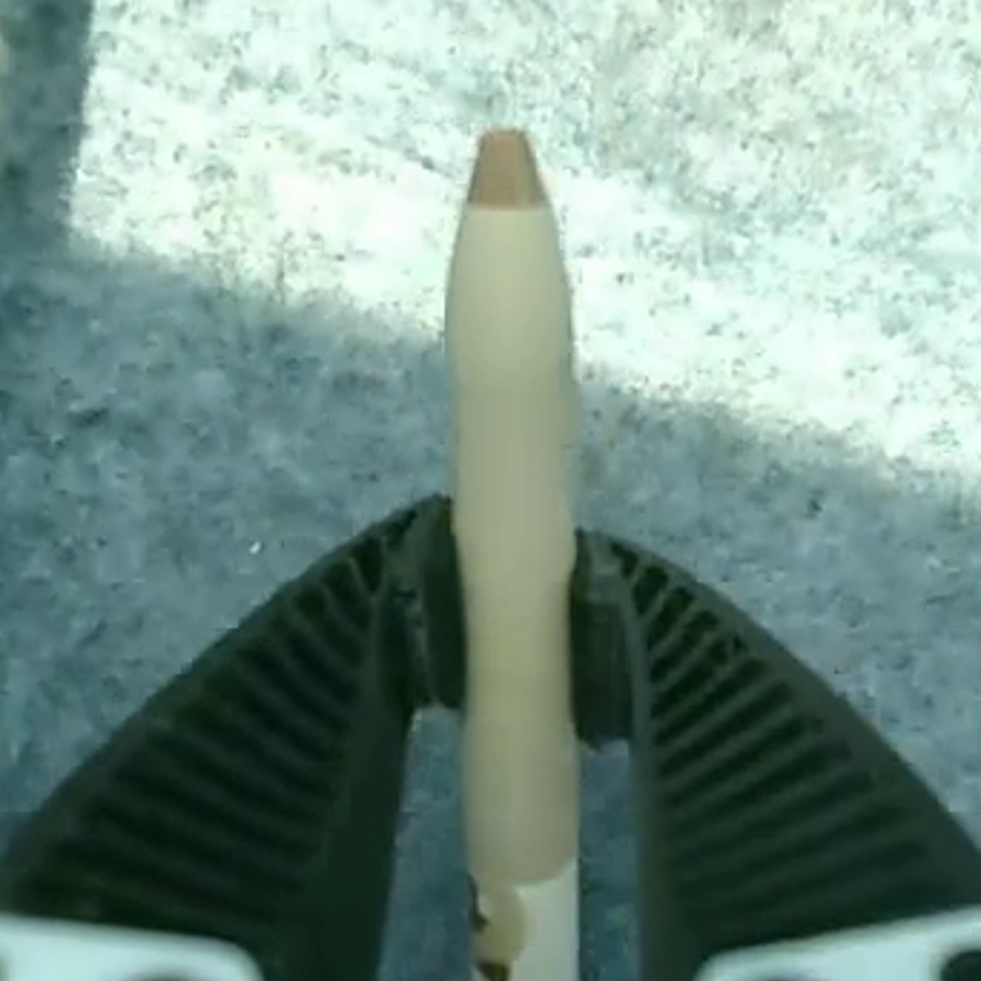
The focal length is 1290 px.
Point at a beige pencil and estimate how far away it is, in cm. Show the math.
Pixel: (506, 365)
Edges: (460, 563), (572, 561)
Size in pixels = sqrt((572 - 460)^2 + (563 - 561)^2) = 112 px
Physical size ≈ 1.0 cm
Depth = focal length * physical size / size in pixels = 1290 * 1.0 / 112 = 11.5 cm
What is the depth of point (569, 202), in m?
0.173
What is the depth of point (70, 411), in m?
0.171
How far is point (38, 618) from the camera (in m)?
0.171
